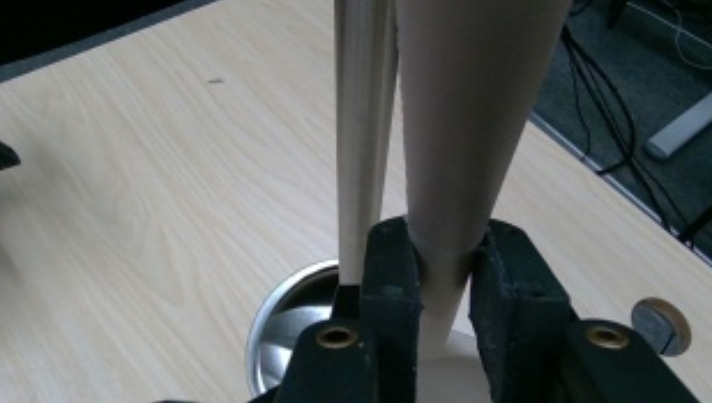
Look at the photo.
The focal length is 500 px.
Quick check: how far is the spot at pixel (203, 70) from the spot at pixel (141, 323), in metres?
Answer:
0.265 metres or so.
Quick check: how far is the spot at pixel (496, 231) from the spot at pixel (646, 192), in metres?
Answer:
1.345 metres or so.
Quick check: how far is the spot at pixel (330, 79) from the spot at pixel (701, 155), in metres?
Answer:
1.251 metres or so.
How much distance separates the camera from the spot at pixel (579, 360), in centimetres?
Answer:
Depth: 6.4 centimetres.
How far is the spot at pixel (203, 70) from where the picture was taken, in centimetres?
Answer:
The camera is 51.8 centimetres from the spot at pixel (203, 70).
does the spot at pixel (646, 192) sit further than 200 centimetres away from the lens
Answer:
no
